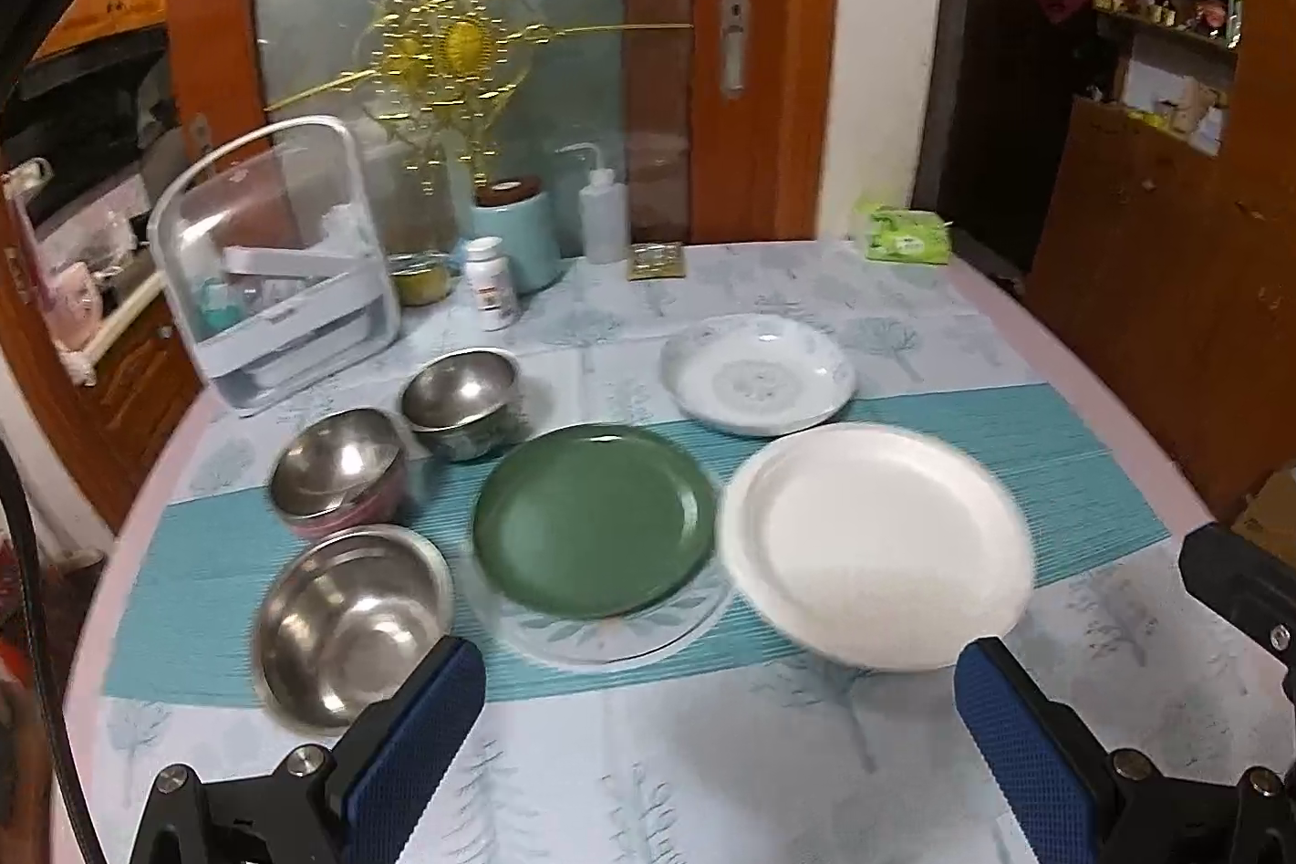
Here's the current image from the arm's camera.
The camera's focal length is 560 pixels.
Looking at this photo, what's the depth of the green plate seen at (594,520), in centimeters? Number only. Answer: 39.4
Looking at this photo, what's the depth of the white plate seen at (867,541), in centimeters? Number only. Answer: 38.8
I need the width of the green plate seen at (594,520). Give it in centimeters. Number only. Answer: 17.2
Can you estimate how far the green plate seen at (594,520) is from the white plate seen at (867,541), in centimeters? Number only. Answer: 19.6
